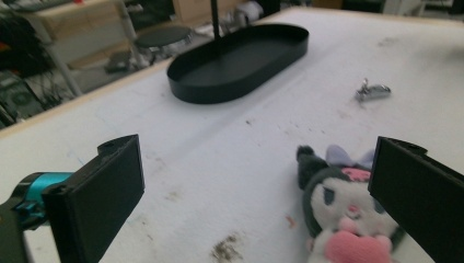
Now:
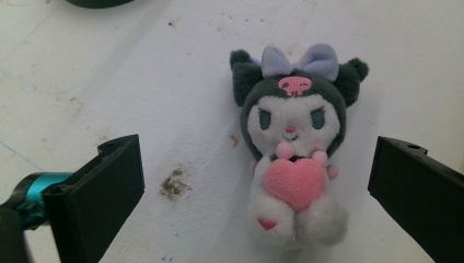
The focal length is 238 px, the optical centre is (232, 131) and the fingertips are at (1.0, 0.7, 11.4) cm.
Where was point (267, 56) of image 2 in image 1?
[332, 150]
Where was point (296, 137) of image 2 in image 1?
[358, 216]
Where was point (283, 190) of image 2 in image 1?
[347, 257]
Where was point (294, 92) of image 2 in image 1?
[357, 178]
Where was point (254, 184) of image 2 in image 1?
[314, 254]
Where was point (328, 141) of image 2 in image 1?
[391, 229]
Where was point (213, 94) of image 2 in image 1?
[276, 179]
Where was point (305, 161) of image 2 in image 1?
[369, 238]
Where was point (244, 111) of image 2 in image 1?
[308, 190]
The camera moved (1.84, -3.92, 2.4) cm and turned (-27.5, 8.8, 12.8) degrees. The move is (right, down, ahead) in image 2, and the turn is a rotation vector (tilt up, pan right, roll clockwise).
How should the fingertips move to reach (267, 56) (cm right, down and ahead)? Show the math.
Same point in image 1: (332, 150)
Lens distortion: small
Corrected for the turn = (332, 150) rotated by (27.5, -8.8, -12.8) degrees = (287, 12)
Shift in y = 12 - 56 = -44 px
Pixels from centre = 12 - 131 = -119 px
Depth = (focal length · move down - pixels from centre · move ahead) / shift = (238 · (-3.92) - (-119) · 2.4) / (-44) = (-932.96 - (-285.6)) / (-44) = -647.36 / (-44) = 14.7 cm
Right of the camera = (x - centre x) · depth / focal length = (267 - 232) · 14.7 / 238 = 2.2 cm
Down from the camera = (y - centre y) · depth / focal length = (56 - 131) · 14.7 / 238 = -4.6 cm
From the fingertips = (right, down, depth) - fingertips = (2.2, -4.6, 14.7) - (1.0, 0.7, 11.4) = (1.2, -5.3, 3.3) cm
Between the fingers? no
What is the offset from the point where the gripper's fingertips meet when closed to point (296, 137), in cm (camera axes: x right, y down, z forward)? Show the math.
Same point in image 1: (358, 216)
Lens distortion: small
Corrected for the turn = (358, 216) rotated by (27.5, -8.8, -12.8) degrees = (314, 74)
Shift in y = 74 - 137 = -63 px
Pixels from centre = 74 - 131 = -57 px
Depth = (focal length · move down - pixels from centre · move ahead) / shift = (238 · (-3.92) - (-57) · 2.4) / (-63) = (-932.96 - (-136.8)) / (-63) = -796.16 / (-63) = 12.6 cm
Right of the camera = (x - centre x) · depth / focal length = (296 - 232) · 12.6 / 238 = 3.4 cm
Down from the camera = (y - centre y) · depth / focal length = (137 - 131) · 12.6 / 238 = 0.3 cm
From the fingertips = (right, down, depth) - fingertips = (3.4, 0.3, 12.6) - (1.0, 0.7, 11.4) = (2.4, -0.4, 1.2) cm
Between the fingers? maybe
